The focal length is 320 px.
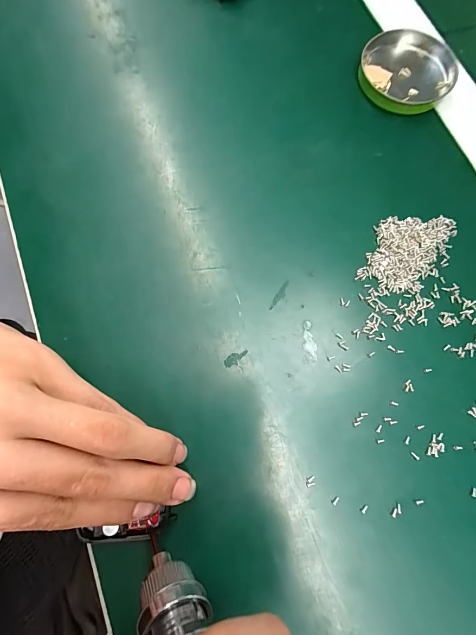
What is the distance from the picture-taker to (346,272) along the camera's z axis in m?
0.196

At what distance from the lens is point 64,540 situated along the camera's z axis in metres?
0.254

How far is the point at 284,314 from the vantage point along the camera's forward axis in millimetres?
189

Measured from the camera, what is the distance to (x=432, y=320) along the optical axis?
18.9 centimetres

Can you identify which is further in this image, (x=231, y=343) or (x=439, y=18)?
(x=439, y=18)

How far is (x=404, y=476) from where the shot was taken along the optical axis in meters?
0.168

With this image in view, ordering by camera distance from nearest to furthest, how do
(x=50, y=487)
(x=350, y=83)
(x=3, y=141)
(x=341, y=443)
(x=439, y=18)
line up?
(x=50, y=487)
(x=341, y=443)
(x=3, y=141)
(x=350, y=83)
(x=439, y=18)

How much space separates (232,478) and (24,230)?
0.631 ft

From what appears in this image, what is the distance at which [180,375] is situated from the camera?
178 mm

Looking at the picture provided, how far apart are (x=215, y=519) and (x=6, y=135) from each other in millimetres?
267

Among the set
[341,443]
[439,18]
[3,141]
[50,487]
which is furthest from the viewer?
[439,18]

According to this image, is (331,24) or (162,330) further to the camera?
(331,24)

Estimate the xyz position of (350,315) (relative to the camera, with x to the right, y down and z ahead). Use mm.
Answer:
(66, -1, 189)

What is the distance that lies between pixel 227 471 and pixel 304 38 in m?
0.302

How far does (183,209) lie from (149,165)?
40mm

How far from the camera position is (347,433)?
173mm

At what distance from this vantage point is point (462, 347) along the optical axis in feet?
0.608

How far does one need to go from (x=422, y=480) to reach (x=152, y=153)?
0.824 feet

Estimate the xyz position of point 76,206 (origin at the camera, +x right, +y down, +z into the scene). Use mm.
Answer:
(-103, -71, 205)

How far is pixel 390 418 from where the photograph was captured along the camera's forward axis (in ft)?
0.573

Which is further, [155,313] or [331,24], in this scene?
[331,24]

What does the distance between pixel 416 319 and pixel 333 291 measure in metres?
0.050

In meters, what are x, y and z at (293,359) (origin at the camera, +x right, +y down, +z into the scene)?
(0.031, 0.024, 0.183)
